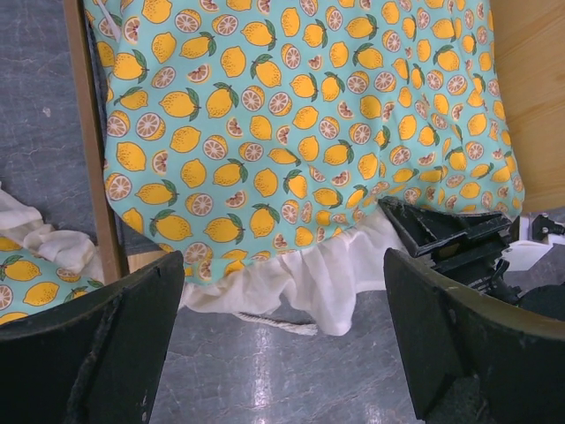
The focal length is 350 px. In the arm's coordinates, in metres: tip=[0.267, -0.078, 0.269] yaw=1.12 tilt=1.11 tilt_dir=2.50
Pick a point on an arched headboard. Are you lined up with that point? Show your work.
Arched headboard: pixel (530, 88)
Where the gripper would land if lowered straight down: (224, 270)
Gap right in the picture ≈ 0.354 m
Gap up in the picture ≈ 0.215 m
Picture right, in the arm's axes = (cos(yaw), sin(yaw)) = (cos(1.12), sin(1.12)) = (0.436, 0.900)
Picture up, in the arm's axes = (-sin(yaw), cos(yaw)) = (-0.900, 0.436)
Move = gap right × picture right + gap up × picture up = 0.354 × (0.436, 0.900) + 0.215 × (-0.900, 0.436) = (-0.039, 0.412) m
New position = tip + move = (0.267, -0.078) + (-0.039, 0.412) = (0.228, 0.334) m
Distance to move = √((-0.039)² + 0.412²) = 0.414 m
Lined up (within 0.02 m)? 0.414 ≥ 0.02, so no
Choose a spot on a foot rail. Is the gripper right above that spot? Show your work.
Foot rail: pixel (88, 133)
Where the gripper would land if lowered straight down: (224, 270)
Gap right in the picture ≈ -0.108 m
Gap up in the picture ≈ 0.106 m
Picture right, in the arm's axes = (cos(yaw), sin(yaw)) = (cos(1.12), sin(1.12)) = (0.436, 0.900)
Picture up, in the arm's axes = (-sin(yaw), cos(yaw)) = (-0.900, 0.436)
Move = gap right × picture right + gap up × picture up = -0.108 × (0.436, 0.900) + 0.106 × (-0.900, 0.436) = (-0.142, -0.051) m
New position = tip + move = (0.267, -0.078) + (-0.142, -0.051) = (0.125, -0.129) m
Distance to move = √((-0.142)² + (-0.051)²) = 0.151 m
Lined up (within 0.02 m)? 0.151 ≥ 0.02, so no
